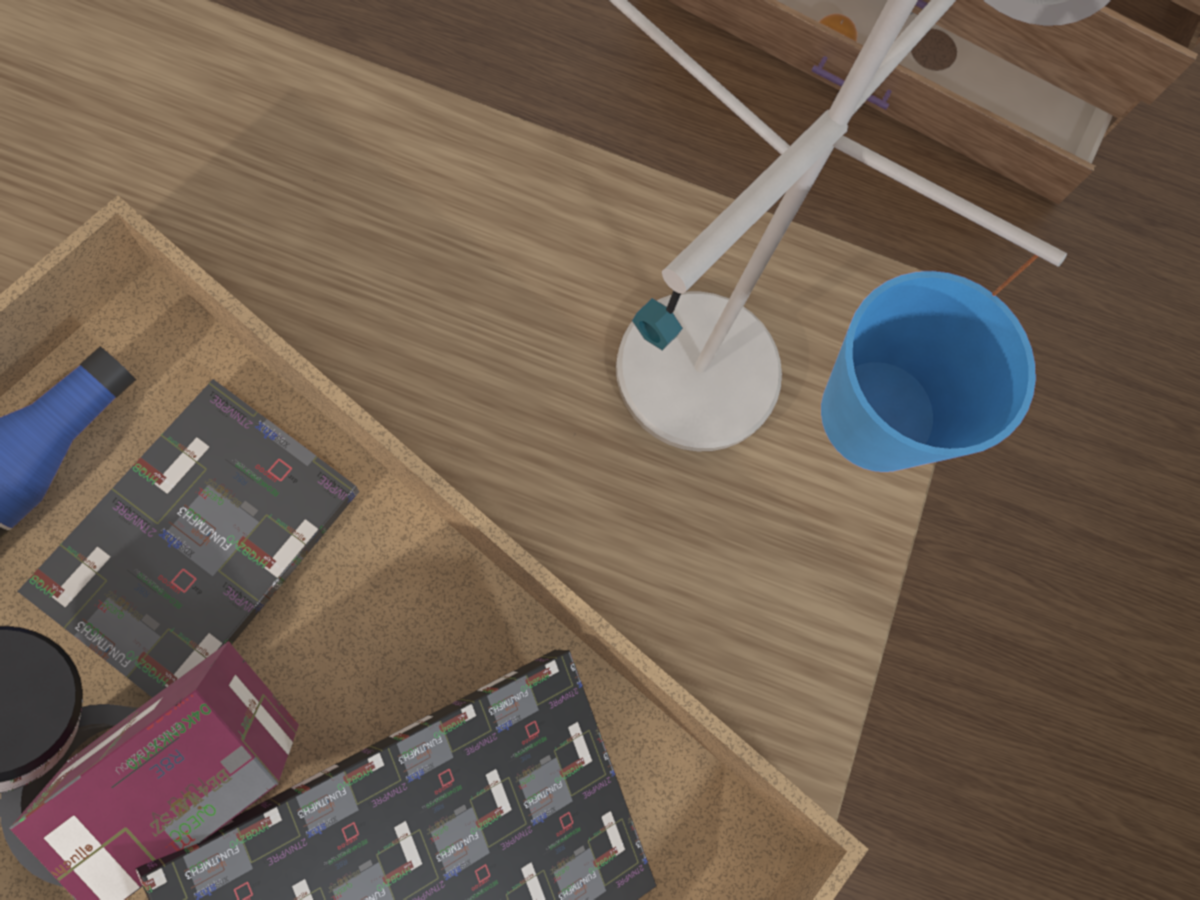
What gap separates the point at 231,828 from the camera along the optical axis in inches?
20.07

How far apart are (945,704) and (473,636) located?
1.122 metres

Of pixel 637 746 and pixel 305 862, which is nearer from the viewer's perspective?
pixel 305 862

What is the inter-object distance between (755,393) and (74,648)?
470mm

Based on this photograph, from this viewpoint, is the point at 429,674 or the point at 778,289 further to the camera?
the point at 778,289

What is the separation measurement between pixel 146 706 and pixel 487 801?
189 millimetres

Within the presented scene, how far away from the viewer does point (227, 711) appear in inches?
20.25

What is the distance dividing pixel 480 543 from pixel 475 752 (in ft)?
0.454

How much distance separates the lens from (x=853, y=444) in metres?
0.482

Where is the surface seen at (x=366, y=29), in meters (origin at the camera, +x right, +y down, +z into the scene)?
(-0.401, -0.722, 1.806)

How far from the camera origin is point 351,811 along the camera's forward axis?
1.768ft

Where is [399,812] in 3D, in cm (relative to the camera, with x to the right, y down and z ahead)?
(-10.5, 19.0, 55.2)

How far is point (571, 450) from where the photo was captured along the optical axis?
2.368ft

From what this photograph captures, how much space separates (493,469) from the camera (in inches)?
28.06

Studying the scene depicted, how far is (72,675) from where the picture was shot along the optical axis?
575mm

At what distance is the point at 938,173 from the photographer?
72.50 inches

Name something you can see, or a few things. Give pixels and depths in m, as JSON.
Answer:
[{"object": "cup", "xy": [927, 374], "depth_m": 0.512}, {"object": "box", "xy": [160, 779], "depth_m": 0.500}]
